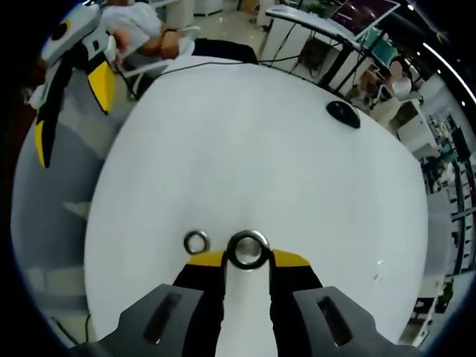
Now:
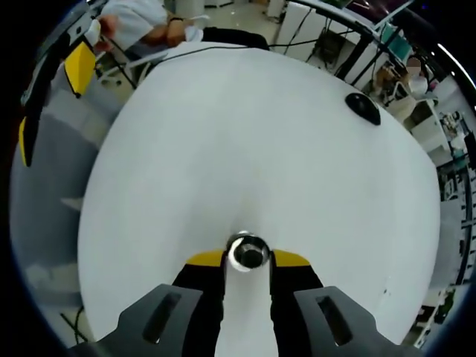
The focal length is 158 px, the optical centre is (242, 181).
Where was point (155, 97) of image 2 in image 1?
[158, 108]
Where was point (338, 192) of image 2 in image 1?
[322, 188]
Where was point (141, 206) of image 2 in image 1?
[151, 206]
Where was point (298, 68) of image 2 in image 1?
[284, 80]
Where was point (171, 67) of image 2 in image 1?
[170, 80]
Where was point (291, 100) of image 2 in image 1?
[278, 111]
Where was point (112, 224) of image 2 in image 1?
[122, 225]
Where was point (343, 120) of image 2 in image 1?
[325, 127]
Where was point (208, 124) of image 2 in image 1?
[208, 134]
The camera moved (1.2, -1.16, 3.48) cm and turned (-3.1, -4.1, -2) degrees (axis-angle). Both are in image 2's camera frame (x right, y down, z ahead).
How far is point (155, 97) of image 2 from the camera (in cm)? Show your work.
Same point in image 1: (158, 108)
Lens distortion: too large to triangulate
Depth ≈ 20.9 cm
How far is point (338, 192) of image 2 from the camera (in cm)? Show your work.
Same point in image 1: (322, 188)
Lens distortion: too large to triangulate
Depth ≈ 19.7 cm
